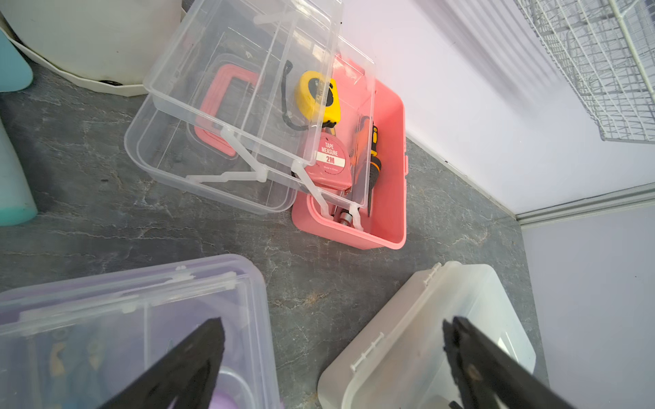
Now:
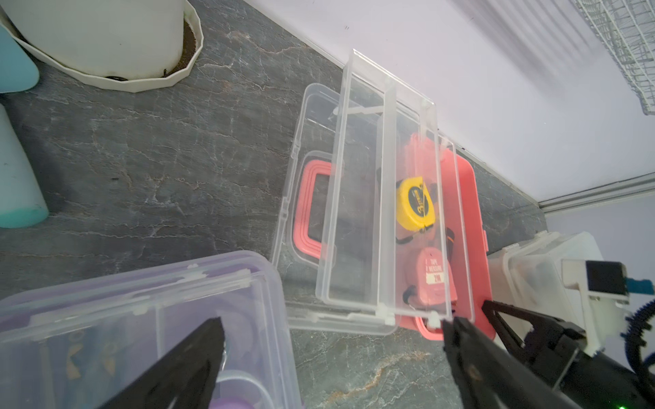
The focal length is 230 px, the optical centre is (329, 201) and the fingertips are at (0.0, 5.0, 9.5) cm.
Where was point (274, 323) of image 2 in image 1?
[257, 323]
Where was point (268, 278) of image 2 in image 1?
[253, 280]
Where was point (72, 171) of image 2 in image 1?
[62, 171]
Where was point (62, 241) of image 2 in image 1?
[49, 240]
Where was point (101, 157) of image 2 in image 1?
[91, 159]
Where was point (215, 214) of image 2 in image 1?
[203, 218]
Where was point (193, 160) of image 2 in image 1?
[184, 164]
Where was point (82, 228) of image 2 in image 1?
[70, 228]
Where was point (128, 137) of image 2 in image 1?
[120, 139]
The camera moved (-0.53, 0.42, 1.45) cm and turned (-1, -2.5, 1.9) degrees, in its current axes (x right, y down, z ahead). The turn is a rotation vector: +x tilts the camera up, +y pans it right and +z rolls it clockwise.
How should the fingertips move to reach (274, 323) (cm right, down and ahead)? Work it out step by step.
Same point in image 1: (257, 323)
Lens distortion: small
Corrected for the turn = (257, 323) rotated by (1, 2.5, -1.9) degrees = (272, 319)
Shift in y = 319 - 323 = -4 px, too small to triangulate
Estimated depth: about 17.4 cm
Right of the camera: about -4.2 cm
Down from the camera: about 8.7 cm
Offset = (right, down, depth) - fingertips = (-4.2, 8.7, 17.4) - (0.0, 5.0, 9.5) = (-4.2, 3.7, 7.9) cm
Would the fingertips close on that exact spot? no
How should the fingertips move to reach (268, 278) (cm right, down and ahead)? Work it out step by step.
Same point in image 1: (253, 280)
Lens distortion: small
Corrected for the turn = (253, 280) rotated by (1, 2.5, -1.9) degrees = (267, 277)
Shift in x = 267 - 268 = -1 px, too small to triangulate
Estimated depth: about 18.3 cm
Right of the camera: about -4.9 cm
Down from the camera: about 5.7 cm
Offset = (right, down, depth) - fingertips = (-4.9, 5.7, 18.3) - (0.0, 5.0, 9.5) = (-4.9, 0.7, 8.8) cm
Would the fingertips close on that exact spot? no
